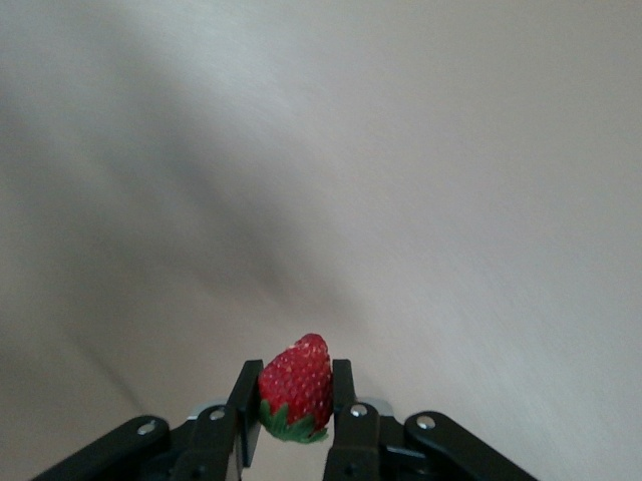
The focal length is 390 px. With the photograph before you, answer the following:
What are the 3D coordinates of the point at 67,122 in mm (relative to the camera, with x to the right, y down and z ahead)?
(-162, -76, 243)

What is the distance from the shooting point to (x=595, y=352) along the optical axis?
0.716ft

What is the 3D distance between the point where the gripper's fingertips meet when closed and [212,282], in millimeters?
98

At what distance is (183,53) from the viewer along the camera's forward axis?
0.240 meters

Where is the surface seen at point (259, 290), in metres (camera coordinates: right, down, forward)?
(-0.039, 0.029, 0.234)

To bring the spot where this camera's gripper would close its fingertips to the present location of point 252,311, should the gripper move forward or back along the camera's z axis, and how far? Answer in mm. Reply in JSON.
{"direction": "forward", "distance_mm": 70}

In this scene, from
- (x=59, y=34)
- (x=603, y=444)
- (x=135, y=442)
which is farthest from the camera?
(x=59, y=34)

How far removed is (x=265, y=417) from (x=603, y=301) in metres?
0.200

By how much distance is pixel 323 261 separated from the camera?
0.232 meters

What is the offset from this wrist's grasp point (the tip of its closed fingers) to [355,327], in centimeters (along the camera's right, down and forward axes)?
(3.0, -0.9, 6.6)

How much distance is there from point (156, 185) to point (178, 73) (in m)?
0.071

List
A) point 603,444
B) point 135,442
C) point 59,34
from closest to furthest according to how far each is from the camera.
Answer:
point 135,442 → point 603,444 → point 59,34

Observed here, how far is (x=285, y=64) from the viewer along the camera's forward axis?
0.236 metres

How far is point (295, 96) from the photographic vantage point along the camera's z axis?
23.5 centimetres

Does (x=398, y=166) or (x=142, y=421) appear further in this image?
(x=398, y=166)

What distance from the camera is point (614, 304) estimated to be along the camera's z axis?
0.715ft

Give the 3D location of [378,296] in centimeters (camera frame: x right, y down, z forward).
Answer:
(3.2, 3.2, 22.9)

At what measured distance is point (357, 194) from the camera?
0.231 metres

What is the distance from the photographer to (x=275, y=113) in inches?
9.27

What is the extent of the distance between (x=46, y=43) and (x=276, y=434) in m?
0.274

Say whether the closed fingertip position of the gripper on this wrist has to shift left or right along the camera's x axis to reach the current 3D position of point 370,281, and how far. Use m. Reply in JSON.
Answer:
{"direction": "right", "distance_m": 0.039}

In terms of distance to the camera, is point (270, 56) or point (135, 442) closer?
point (135, 442)

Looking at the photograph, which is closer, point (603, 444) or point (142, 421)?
point (142, 421)

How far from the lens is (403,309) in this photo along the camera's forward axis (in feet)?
0.747

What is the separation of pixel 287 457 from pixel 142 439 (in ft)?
0.469

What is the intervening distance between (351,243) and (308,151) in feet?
0.199

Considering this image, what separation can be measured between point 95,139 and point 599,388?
0.334 meters
